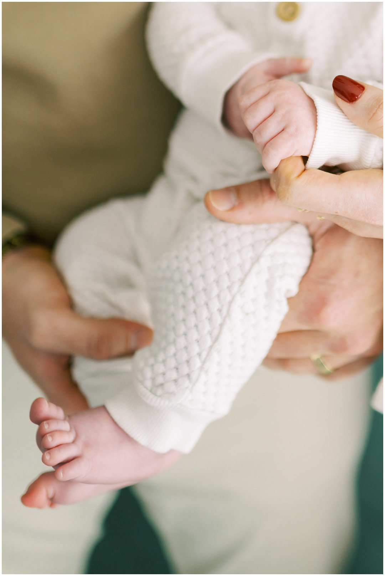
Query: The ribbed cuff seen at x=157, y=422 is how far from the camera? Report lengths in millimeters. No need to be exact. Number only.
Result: 283
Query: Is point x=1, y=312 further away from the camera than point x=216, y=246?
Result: Yes.
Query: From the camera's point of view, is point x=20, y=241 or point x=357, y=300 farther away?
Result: point x=20, y=241
